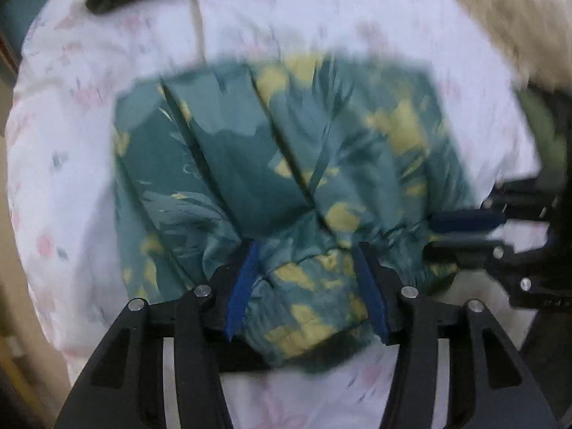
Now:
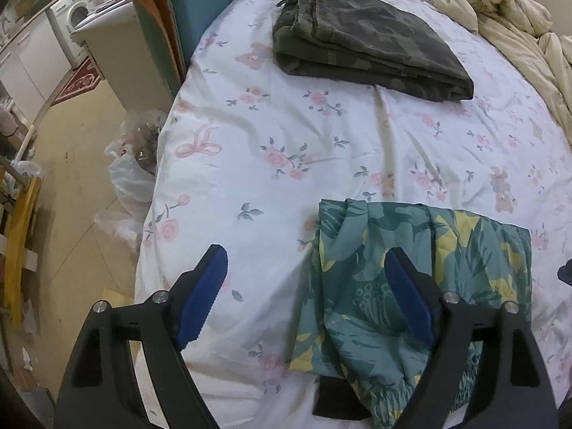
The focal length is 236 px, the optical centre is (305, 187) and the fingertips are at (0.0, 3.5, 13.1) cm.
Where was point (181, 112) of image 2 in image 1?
[14, 106]
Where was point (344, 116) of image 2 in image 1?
[152, 25]
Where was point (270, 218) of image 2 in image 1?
[79, 157]
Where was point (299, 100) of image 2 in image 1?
[109, 33]
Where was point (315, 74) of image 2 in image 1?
[127, 3]
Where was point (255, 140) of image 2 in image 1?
[65, 89]
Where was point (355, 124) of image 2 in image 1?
[163, 26]
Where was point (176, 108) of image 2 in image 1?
[12, 104]
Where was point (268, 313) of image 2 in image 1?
[90, 257]
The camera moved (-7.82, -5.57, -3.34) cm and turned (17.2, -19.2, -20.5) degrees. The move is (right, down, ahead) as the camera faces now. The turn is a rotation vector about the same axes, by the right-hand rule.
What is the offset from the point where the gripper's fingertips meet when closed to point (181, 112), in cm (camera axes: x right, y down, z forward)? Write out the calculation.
In image 1: (14, 106)
Lens distortion: too large to triangulate
Depth ≈ 23.8 cm
Right of the camera ≈ -14.4 cm
Down from the camera ≈ -8.8 cm
From the fingertips = (right, down, depth) − fingertips = (-14.4, -8.8, 23.8) − (0.0, 3.5, 13.1) = (-14.4, -12.3, 10.7) cm
Between the fingers? no
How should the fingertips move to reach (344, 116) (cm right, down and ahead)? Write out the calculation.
In image 1: (152, 25)
Lens distortion: too large to triangulate
Depth ≈ 27.2 cm
Right of the camera ≈ 4.7 cm
Down from the camera ≈ -8.4 cm
From the fingertips = (right, down, depth) − fingertips = (4.7, -8.4, 27.2) − (0.0, 3.5, 13.1) = (4.7, -11.9, 14.1) cm
Between the fingers? no
